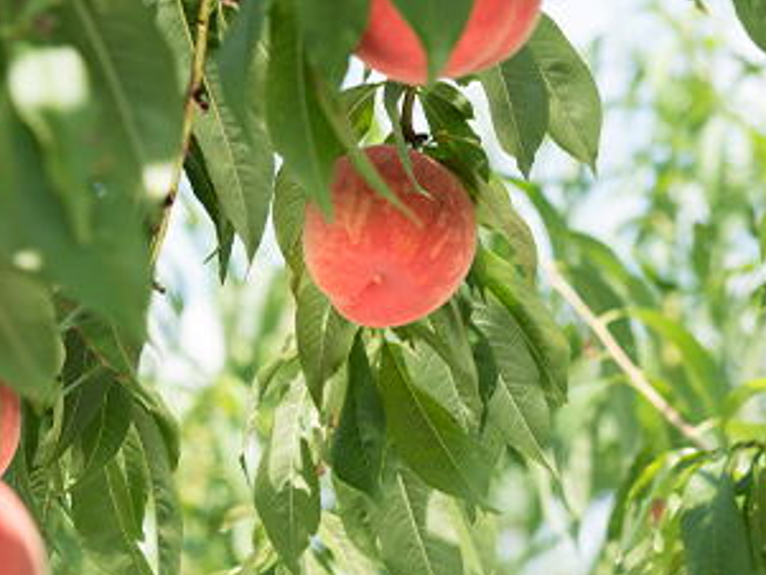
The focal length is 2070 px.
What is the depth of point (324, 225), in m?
0.99
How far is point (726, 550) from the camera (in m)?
1.12
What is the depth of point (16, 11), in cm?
67.2
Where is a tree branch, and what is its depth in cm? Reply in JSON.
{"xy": [197, 67], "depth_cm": 89.4}
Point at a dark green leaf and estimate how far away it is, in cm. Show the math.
Position in the image: (288, 487)
Edges: (288, 395), (293, 573)
Size in pixels = √((293 − 288)² + (573 − 395)²) = 178 px
Physical size ≈ 9.3 cm
Distance from the camera = focal length × physical size / size in pixels = 2070 × 9.3 / 178 = 108.2 cm
